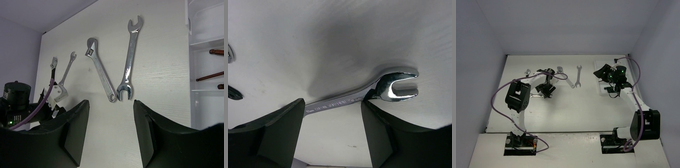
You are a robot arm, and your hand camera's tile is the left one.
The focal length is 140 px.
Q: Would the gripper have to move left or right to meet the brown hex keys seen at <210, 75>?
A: Right, judging by the image.
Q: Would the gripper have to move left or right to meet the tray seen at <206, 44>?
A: Right, judging by the image.
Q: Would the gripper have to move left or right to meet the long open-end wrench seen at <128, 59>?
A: Right, judging by the image.
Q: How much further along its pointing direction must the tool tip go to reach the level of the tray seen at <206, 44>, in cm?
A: Roughly 12.3 cm ahead of the tips.
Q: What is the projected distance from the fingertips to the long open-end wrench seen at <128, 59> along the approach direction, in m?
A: Approximately 0.202 m.
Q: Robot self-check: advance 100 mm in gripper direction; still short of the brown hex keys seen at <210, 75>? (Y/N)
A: N
